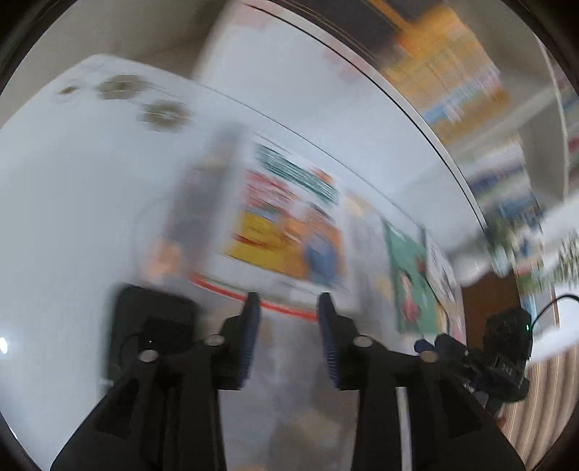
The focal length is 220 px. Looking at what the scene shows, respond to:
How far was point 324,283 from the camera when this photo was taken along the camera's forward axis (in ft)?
0.844

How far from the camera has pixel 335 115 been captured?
0.334 metres

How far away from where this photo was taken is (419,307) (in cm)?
36.6

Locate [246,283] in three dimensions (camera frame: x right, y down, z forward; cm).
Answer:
(-3.8, 4.0, 20.3)

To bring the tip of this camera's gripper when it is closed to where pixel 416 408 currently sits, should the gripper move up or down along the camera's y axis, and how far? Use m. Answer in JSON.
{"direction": "down", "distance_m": 0.024}

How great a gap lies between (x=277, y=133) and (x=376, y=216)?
0.241m

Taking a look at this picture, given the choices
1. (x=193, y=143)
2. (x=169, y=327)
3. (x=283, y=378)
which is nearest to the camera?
(x=169, y=327)

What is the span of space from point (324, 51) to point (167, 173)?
27.8 cm

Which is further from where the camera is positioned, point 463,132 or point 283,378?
point 463,132

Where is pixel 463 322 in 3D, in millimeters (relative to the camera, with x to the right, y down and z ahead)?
(623, 289, 562)

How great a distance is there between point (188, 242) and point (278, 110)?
28.3cm

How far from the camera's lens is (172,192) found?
0.200 meters

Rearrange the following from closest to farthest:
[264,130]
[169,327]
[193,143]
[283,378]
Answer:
[169,327] < [283,378] < [193,143] < [264,130]

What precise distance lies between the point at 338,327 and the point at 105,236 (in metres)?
0.193

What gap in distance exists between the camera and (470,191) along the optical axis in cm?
40.5

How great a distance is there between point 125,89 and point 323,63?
1.000 feet

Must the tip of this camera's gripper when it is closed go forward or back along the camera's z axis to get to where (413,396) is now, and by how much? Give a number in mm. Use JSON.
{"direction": "back", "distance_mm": 74}

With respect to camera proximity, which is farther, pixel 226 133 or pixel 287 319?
pixel 226 133

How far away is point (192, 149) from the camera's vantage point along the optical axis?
23.5 cm

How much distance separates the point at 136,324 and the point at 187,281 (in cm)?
5.9

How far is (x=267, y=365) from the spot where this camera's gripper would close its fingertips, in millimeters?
95

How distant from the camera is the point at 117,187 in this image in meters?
0.167

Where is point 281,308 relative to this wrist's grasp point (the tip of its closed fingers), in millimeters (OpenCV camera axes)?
(-6, 31, 82)

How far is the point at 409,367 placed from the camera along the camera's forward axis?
0.210 feet

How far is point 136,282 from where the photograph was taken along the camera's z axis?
149 mm

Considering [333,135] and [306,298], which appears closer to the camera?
[306,298]

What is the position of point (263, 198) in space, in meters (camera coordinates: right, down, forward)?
(-0.028, -0.049, 0.251)
